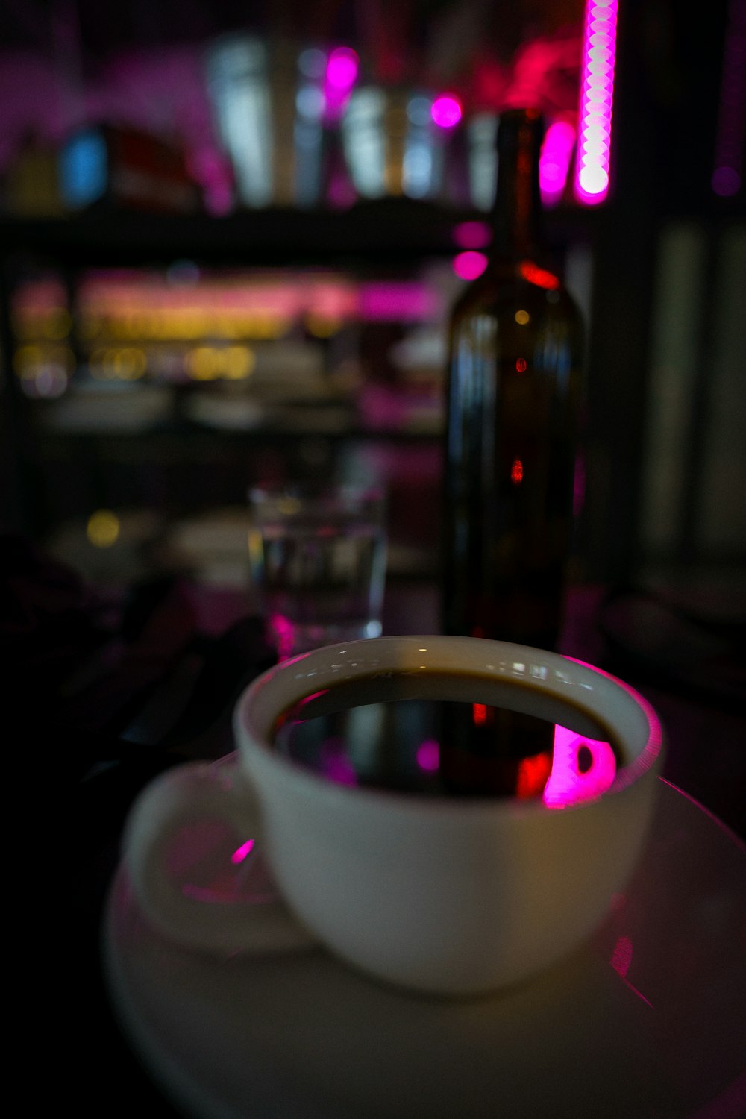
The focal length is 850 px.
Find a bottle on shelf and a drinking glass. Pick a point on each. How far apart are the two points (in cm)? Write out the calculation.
Bottle on shelf: pixel (513, 418), depth: about 40.8 cm
Drinking glass: pixel (318, 564), depth: about 44.1 cm
Gap across the image: about 11.8 cm
Depth gap = 44.1 - 40.8 = 3.3 cm
Straight-line distance = sqrt(gap across the image^2 + depth gap^2) = sqrt(11.8^2 + 3.3^2) = 12.3 cm
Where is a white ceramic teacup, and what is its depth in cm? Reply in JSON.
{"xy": [407, 843], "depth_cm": 17.4}
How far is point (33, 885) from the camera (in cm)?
24.1
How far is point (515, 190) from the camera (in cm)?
38.6
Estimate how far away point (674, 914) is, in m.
0.209
